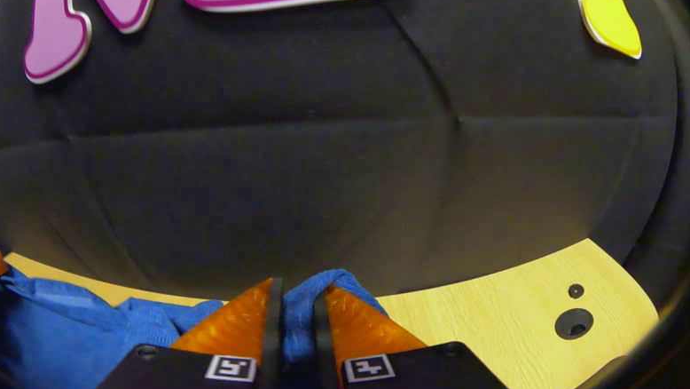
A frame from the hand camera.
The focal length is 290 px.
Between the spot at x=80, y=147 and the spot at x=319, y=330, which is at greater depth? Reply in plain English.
Of the spot at x=80, y=147 and the spot at x=319, y=330, the one farther from the camera is the spot at x=80, y=147.
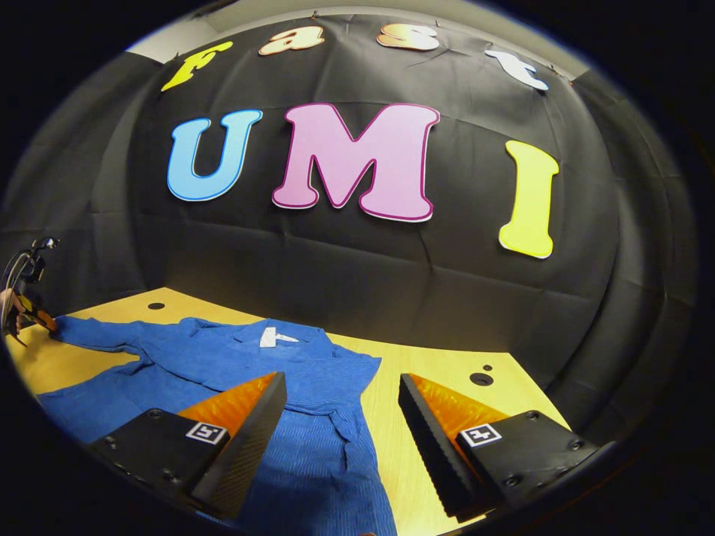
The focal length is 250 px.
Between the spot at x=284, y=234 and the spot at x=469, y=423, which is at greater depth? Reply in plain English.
Of the spot at x=284, y=234 and the spot at x=469, y=423, the one farther from the camera is the spot at x=284, y=234.
